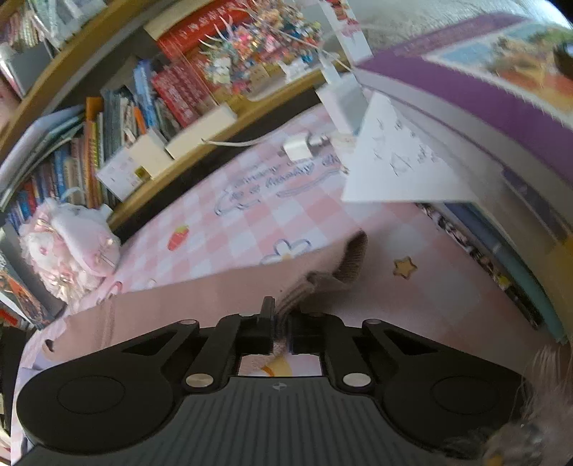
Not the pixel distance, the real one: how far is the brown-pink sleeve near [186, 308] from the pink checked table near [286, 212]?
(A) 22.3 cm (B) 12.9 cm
B
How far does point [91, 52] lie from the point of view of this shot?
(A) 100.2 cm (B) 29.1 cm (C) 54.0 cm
B
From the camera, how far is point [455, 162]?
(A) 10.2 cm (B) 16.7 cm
A
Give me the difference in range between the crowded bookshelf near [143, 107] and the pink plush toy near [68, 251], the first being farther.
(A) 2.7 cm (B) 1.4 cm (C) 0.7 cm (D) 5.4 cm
D
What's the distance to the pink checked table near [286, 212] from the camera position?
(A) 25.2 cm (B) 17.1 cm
A
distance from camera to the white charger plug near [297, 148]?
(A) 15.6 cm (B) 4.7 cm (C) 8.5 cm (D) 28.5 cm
D
